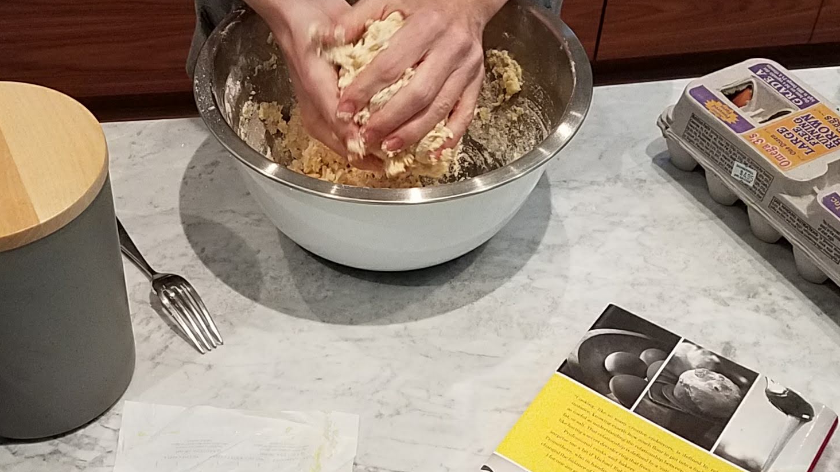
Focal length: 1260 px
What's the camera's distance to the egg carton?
88.0 cm.
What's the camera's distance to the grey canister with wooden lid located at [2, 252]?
68.7 cm.
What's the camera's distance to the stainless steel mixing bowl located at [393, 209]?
82.3 cm.
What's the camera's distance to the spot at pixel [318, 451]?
80.8 cm.
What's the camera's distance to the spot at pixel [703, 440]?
78.8 cm.
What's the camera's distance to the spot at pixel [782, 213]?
91.3 cm.
